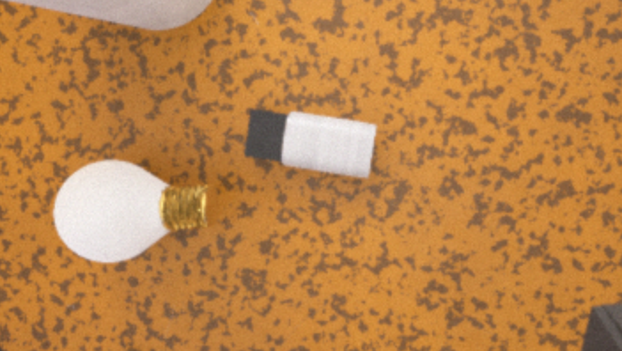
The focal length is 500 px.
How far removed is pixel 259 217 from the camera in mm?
210

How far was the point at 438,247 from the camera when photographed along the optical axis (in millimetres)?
200

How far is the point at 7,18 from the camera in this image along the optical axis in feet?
0.719

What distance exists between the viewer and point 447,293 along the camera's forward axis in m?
0.201

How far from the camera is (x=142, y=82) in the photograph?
0.698ft

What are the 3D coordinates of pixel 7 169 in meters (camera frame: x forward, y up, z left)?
(0.224, 0.003, 0.129)

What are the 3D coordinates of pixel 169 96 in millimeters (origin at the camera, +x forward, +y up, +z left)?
(211, 33, 58)

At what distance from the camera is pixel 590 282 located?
0.630ft

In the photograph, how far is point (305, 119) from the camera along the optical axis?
190 millimetres

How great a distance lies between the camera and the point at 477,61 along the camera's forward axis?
0.631ft
